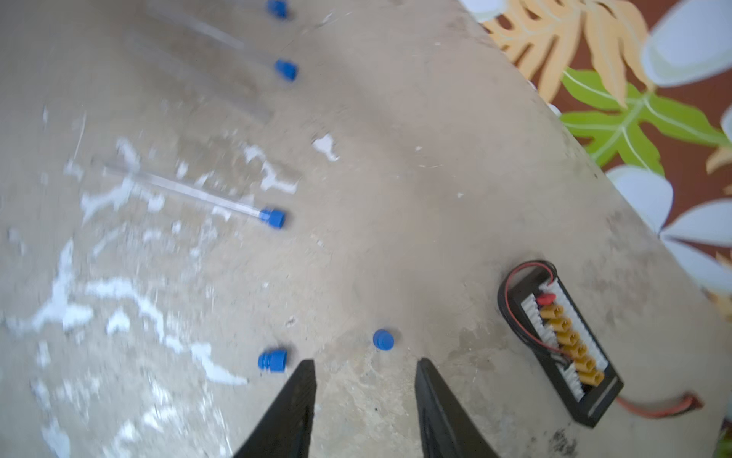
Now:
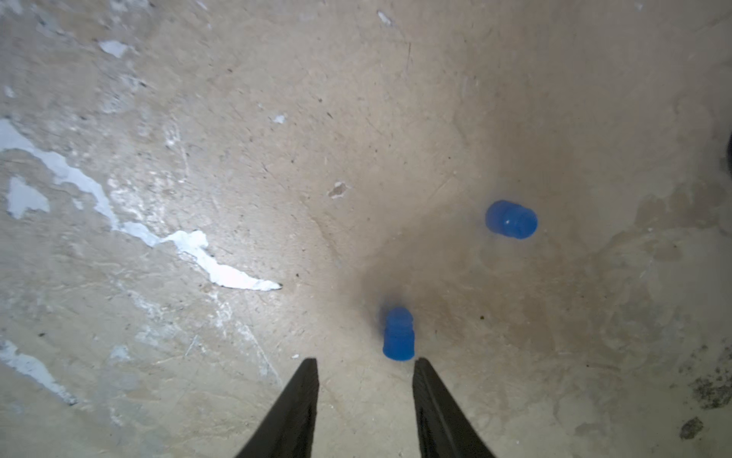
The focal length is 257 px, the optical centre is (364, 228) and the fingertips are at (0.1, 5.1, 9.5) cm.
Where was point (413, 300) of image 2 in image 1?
[330, 394]
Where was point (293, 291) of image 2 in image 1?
[255, 386]
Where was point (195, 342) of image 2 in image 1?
[182, 425]
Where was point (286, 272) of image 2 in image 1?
[253, 372]
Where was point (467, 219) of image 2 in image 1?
[362, 340]
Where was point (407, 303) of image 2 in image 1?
[327, 396]
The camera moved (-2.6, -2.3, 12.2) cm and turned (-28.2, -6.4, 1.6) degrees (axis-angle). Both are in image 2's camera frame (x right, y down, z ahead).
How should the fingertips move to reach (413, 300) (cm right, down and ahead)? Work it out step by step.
In image 1: (330, 394)
Lens distortion: small, but non-square pixels can throw off triangulation
Depth ≈ 13.7 cm
Right of the camera ≈ 2.6 cm
Down from the camera ≈ 3.6 cm
From the fingertips = (right, down, depth) - fingertips = (2.6, 3.6, 13.7) - (0.1, 5.1, 9.5) = (2.5, -1.5, 4.2) cm
If I closed now, would that point be between the fingertips? no
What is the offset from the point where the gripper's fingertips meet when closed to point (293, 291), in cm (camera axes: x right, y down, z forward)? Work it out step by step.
In image 1: (255, 386)
Lens distortion: small, but non-square pixels can throw off triangulation
Depth ≈ 12.8 cm
Right of the camera = (x - centre x) * depth / focal length = (293 - 364) * 12.8 / 257 = -3.5 cm
Down from the camera = (y - centre y) * depth / focal length = (291 - 228) * 12.8 / 257 = 3.1 cm
From the fingertips = (right, down, depth) - fingertips = (-3.5, 3.1, 12.8) - (0.1, 5.1, 9.5) = (-3.6, -2.0, 3.3) cm
If I closed now, would that point be between the fingertips? no
